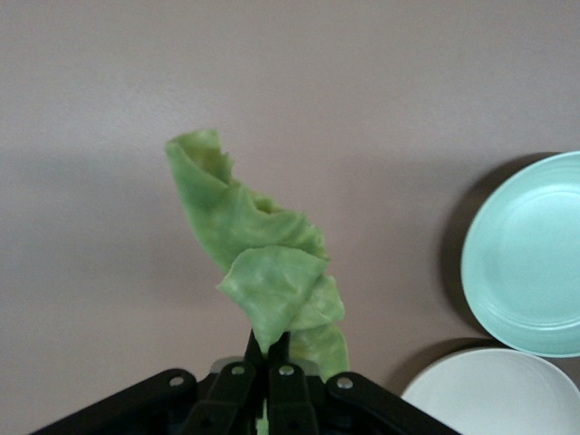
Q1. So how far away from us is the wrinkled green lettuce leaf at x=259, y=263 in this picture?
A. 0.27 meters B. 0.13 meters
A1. B

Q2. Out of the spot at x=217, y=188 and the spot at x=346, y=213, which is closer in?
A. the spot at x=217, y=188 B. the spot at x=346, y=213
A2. A

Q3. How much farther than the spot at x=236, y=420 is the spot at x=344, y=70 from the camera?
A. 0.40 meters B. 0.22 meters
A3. B

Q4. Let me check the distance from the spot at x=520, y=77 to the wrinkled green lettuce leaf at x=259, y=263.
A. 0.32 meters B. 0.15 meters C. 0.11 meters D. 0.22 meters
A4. A

